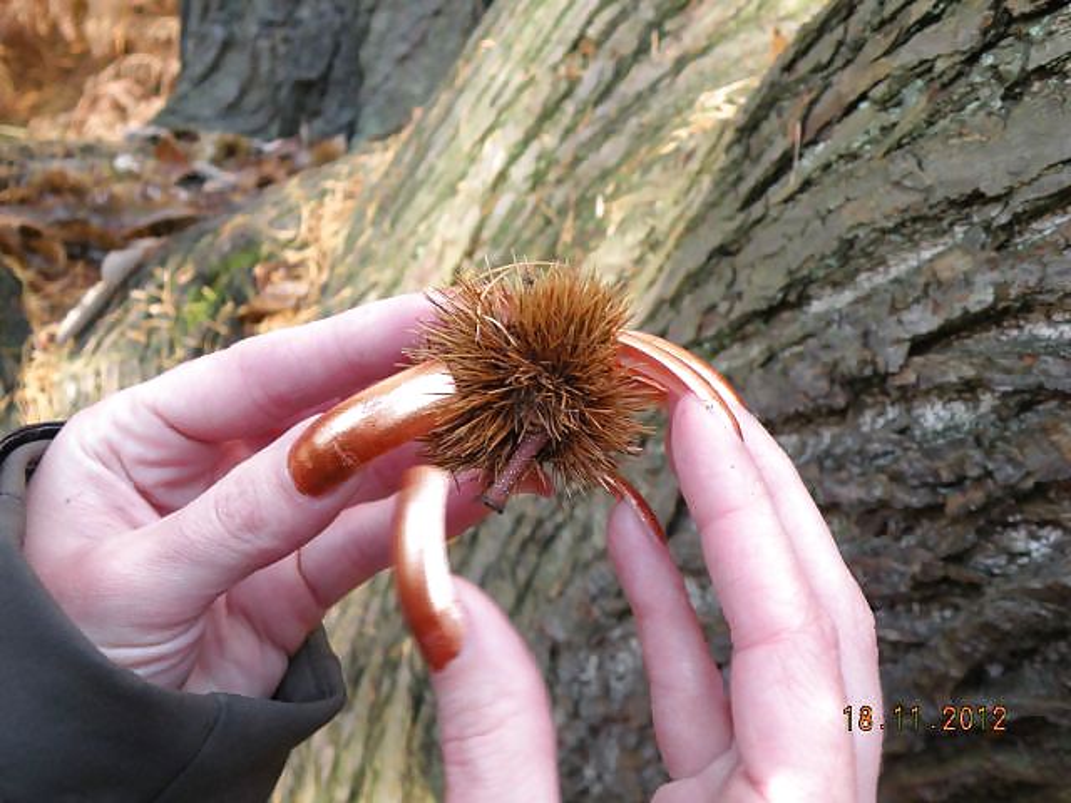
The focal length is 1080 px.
breadth of the spiky seed pod at (534, 375): 2.3 in
distance camera to the spiky seed pod at (534, 375): 10.3 in
